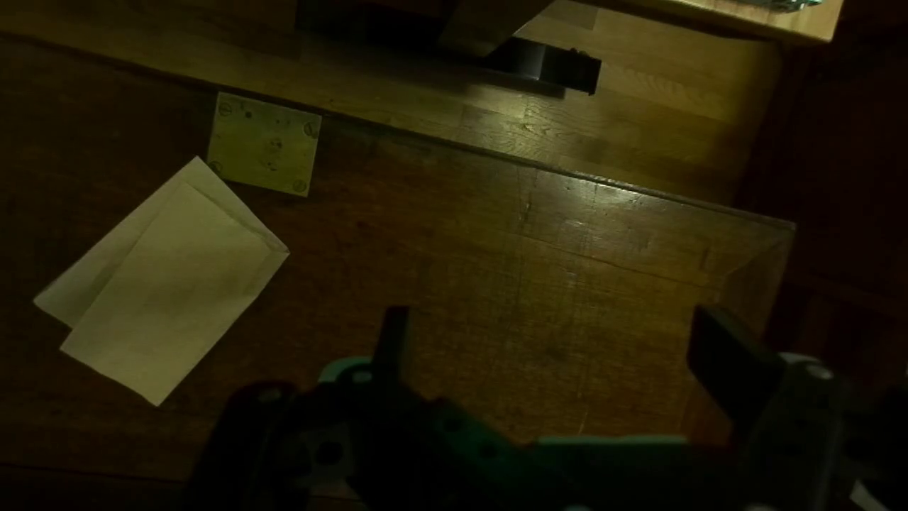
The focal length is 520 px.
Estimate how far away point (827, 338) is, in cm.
96.1
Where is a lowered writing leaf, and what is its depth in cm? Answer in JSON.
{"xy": [596, 319], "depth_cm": 49.4}
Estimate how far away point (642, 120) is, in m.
1.245
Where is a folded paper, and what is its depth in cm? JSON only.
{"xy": [176, 283], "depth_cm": 42.2}
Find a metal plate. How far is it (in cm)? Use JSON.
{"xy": [265, 144], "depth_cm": 41.8}
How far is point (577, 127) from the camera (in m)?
1.229
